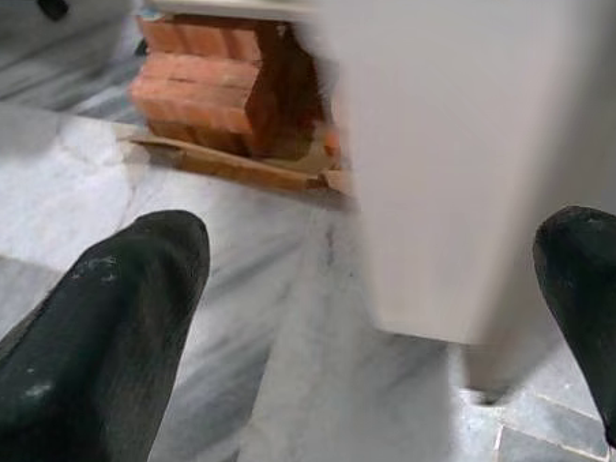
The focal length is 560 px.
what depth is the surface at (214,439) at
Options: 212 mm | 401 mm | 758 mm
758 mm
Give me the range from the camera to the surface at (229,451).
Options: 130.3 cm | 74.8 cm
74.8 cm
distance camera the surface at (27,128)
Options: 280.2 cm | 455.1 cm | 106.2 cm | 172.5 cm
106.2 cm
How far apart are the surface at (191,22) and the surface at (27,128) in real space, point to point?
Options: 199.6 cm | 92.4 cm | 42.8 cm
42.8 cm
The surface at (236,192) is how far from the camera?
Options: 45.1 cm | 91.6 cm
91.6 cm
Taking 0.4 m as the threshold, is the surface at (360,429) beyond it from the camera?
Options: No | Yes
Yes
